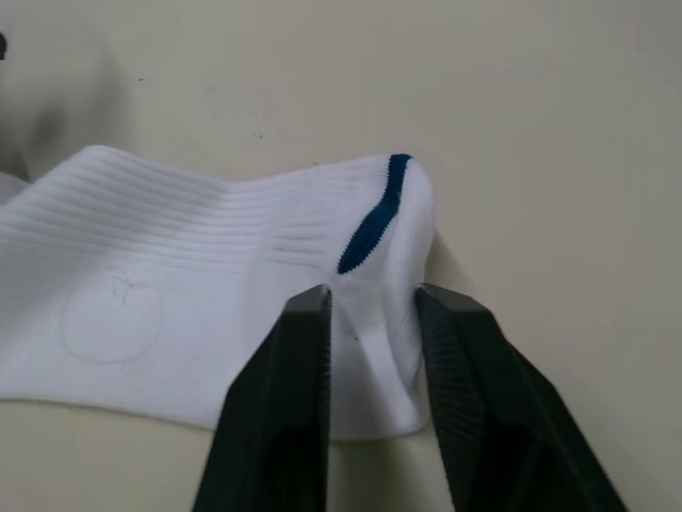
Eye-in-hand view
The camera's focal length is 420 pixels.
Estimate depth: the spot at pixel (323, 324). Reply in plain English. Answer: Maybe 73 millimetres.
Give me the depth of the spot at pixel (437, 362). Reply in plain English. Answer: 79 millimetres from the camera.
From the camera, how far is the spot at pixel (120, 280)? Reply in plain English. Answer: About 127 millimetres from the camera.
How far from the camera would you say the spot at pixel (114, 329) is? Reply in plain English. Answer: The spot at pixel (114, 329) sits about 119 millimetres away.
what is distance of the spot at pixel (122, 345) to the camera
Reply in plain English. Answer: About 116 millimetres from the camera.
